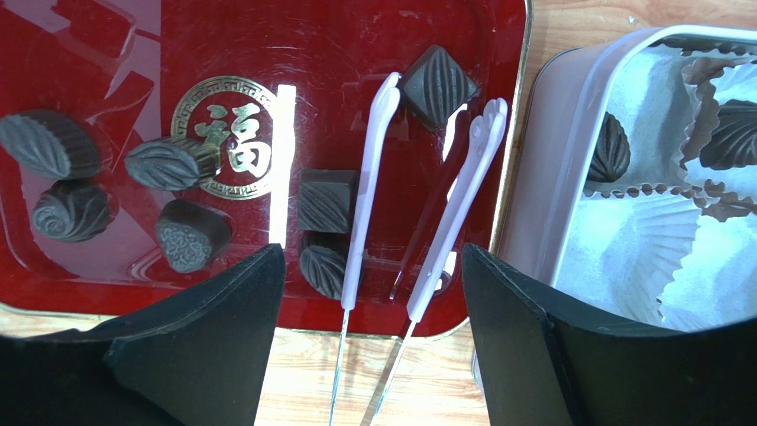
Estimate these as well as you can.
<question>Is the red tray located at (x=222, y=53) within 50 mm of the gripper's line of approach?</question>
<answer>No</answer>
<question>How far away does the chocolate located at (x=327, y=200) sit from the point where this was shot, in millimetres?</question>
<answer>Approximately 163 mm</answer>
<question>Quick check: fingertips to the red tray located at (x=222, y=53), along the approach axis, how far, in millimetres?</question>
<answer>Approximately 72 mm</answer>
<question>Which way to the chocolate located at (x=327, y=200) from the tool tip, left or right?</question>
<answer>Left</answer>
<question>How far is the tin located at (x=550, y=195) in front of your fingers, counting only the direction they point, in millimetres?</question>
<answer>Approximately 11 mm</answer>
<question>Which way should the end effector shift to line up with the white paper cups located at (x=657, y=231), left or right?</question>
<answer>Right</answer>
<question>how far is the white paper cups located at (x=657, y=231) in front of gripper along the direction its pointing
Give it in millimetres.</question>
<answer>Approximately 13 mm</answer>
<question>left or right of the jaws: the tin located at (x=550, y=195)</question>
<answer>Right</answer>
